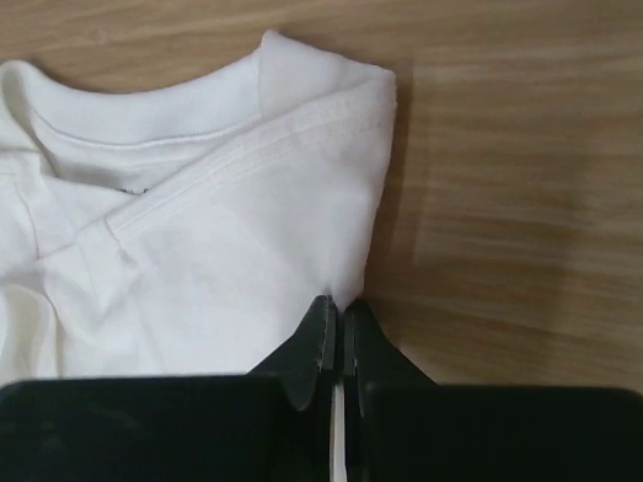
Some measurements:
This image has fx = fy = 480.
Which sits further from the lens, the spot at x=569, y=262 or the spot at x=142, y=371?
The spot at x=142, y=371

Which one is closer up, the spot at x=536, y=214 or the spot at x=320, y=225?
The spot at x=536, y=214

What depth would a depth sensor at the camera report for the spot at x=642, y=186? A rough figure will do.
About 0.10 m

Find the depth of the spot at x=327, y=6. A rough figure will do.
About 0.14 m

